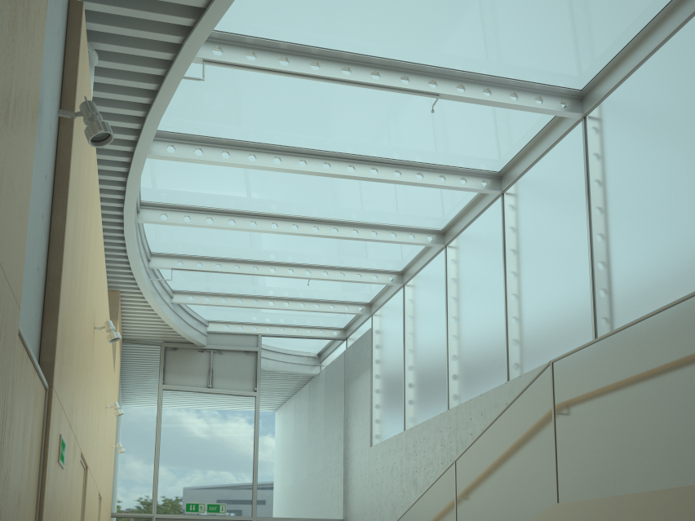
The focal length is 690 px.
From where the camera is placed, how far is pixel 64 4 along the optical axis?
153 inches

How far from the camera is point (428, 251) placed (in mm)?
11606

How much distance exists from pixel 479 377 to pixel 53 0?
276 inches

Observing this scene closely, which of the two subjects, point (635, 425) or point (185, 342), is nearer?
point (635, 425)

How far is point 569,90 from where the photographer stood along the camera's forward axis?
796cm

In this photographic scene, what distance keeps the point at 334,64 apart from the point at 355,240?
3694 millimetres

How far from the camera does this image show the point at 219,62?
6.89 meters

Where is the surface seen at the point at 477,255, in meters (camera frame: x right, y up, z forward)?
(1.79, 0.04, 9.92)

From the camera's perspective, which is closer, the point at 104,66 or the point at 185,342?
the point at 104,66

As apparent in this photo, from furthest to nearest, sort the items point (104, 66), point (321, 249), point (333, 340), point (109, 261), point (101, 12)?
point (333, 340) → point (321, 249) → point (109, 261) → point (104, 66) → point (101, 12)

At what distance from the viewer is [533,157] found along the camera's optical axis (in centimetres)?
889

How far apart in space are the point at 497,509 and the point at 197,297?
8.94 m

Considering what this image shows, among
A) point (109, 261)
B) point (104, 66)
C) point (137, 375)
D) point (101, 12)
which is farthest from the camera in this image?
point (137, 375)

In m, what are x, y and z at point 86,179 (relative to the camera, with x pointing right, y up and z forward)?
(-1.62, 0.48, 4.58)

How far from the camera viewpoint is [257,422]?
556 inches

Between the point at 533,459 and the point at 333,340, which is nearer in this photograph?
the point at 533,459

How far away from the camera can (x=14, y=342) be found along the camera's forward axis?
87.3 inches

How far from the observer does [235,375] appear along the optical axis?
14487 mm

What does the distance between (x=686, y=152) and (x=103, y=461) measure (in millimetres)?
7127

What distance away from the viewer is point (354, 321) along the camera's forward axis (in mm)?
15053

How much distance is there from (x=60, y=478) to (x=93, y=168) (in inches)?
90.9

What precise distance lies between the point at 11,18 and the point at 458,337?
27.8 ft

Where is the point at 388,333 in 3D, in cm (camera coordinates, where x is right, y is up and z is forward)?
(76, -132, 1293)
